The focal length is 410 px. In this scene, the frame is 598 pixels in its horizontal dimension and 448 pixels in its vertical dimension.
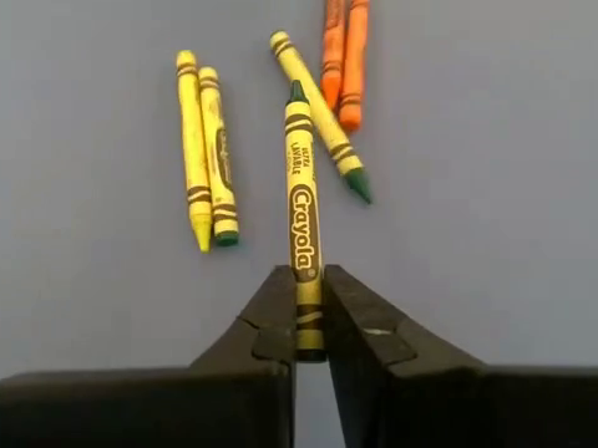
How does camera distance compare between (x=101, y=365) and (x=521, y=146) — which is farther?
(x=521, y=146)

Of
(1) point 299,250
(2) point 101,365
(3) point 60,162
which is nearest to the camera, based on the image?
(1) point 299,250

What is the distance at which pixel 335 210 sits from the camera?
15.9 cm

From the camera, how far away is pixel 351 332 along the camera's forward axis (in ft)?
0.252

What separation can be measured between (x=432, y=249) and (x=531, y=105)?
9.3 cm

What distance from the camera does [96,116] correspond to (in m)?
0.163

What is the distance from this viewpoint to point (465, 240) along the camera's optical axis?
0.526 ft

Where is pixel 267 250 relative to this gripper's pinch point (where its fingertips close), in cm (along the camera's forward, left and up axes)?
(3.9, 1.4, 0.9)

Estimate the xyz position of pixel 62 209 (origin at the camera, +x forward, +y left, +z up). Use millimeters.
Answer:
(145, 88, 5)

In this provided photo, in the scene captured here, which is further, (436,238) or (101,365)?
(436,238)

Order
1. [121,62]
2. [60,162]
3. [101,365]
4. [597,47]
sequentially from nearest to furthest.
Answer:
[101,365], [60,162], [121,62], [597,47]

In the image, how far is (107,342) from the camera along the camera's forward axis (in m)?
0.129

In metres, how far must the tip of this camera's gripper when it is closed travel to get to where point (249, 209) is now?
0.055

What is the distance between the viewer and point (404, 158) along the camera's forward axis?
0.173m

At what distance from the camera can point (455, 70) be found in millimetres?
198

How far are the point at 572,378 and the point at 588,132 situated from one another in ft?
0.637

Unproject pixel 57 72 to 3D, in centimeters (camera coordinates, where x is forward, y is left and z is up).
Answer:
(17.0, 10.6, 6.7)

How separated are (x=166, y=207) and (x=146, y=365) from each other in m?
0.057

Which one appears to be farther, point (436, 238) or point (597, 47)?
point (597, 47)

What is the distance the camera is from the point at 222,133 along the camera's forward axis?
159mm

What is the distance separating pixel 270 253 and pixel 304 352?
0.059m

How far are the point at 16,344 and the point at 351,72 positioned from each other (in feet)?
0.541

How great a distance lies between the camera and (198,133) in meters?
0.158

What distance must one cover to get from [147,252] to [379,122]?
0.363 ft

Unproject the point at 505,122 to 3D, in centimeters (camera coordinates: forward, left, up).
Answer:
(18.7, -9.2, 4.5)

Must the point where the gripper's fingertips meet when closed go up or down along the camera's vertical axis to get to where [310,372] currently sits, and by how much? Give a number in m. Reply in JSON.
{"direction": "down", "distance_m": 0.030}

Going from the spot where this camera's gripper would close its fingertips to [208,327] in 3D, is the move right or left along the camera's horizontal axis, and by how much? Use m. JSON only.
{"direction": "left", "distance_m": 0.033}
